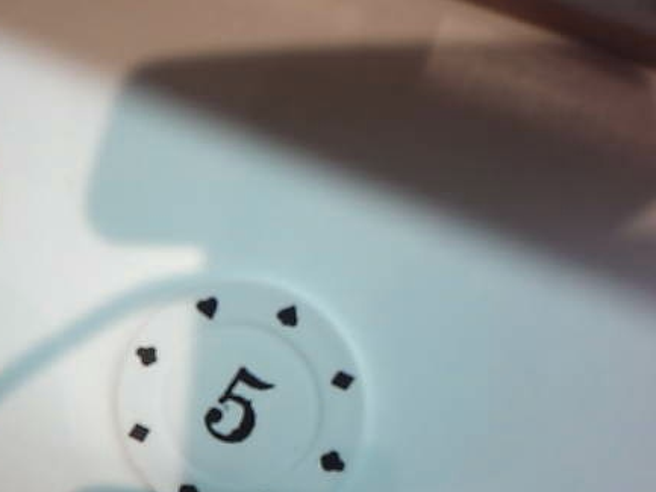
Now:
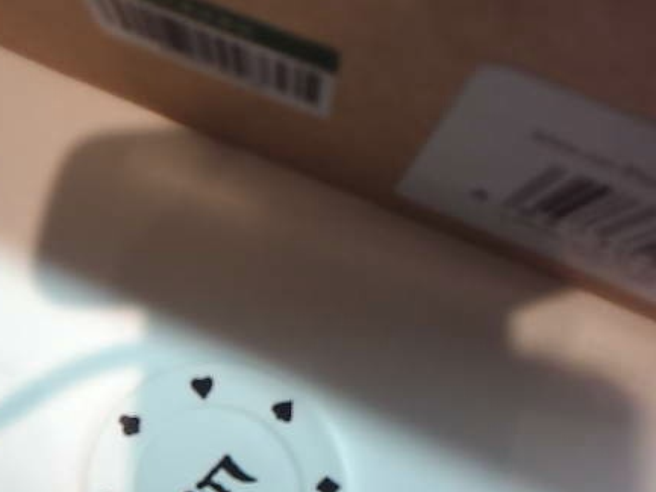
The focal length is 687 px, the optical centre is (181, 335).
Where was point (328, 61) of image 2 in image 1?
out of view
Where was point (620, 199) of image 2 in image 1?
out of view
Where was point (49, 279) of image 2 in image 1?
[112, 89]
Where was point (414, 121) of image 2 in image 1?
out of view
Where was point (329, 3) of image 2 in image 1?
out of view
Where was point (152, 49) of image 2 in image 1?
out of view
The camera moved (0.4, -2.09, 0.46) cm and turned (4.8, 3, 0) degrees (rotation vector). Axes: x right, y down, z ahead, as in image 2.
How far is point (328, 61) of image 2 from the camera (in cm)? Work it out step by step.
In image 1: out of view, so can't triangulate
Depth ≈ 6.5 cm
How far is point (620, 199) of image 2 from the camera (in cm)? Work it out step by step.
In image 1: out of view, so can't triangulate
Depth ≈ 6.6 cm
